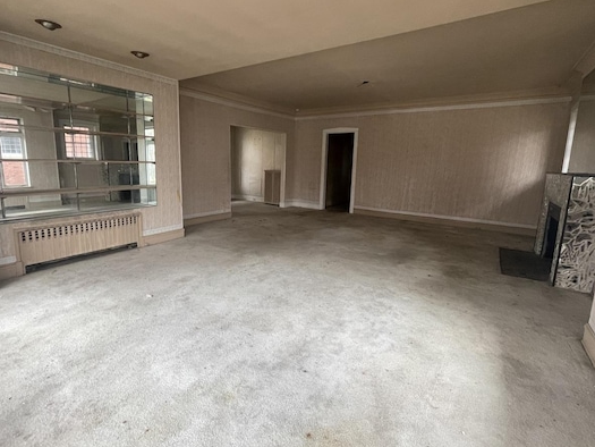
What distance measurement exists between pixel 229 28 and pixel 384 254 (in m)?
3.50

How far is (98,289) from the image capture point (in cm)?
293

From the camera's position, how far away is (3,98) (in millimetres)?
3001

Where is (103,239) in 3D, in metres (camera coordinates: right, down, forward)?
(-2.69, 0.21, 3.93)

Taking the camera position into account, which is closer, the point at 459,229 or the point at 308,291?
the point at 308,291

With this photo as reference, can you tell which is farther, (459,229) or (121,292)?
(459,229)

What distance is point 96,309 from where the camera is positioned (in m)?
2.57

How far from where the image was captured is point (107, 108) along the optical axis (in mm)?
3874

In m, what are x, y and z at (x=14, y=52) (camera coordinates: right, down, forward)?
(-3.03, -1.82, 2.88)

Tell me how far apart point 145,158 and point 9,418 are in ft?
11.9

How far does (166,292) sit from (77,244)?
5.70 ft

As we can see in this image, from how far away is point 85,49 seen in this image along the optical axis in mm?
3217

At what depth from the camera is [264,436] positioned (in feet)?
4.81

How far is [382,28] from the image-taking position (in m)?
2.58

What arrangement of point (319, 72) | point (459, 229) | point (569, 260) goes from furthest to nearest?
point (459, 229) → point (319, 72) → point (569, 260)

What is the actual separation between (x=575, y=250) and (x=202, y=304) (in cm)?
406

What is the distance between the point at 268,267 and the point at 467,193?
16.8ft

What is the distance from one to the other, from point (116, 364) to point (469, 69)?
5617 mm

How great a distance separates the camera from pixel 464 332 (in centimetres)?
243

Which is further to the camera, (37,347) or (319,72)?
(319,72)

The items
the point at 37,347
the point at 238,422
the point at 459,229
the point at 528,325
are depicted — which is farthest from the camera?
the point at 459,229

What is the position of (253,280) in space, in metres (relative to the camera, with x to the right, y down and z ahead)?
(-0.51, 0.63, 3.28)

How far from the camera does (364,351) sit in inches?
84.5
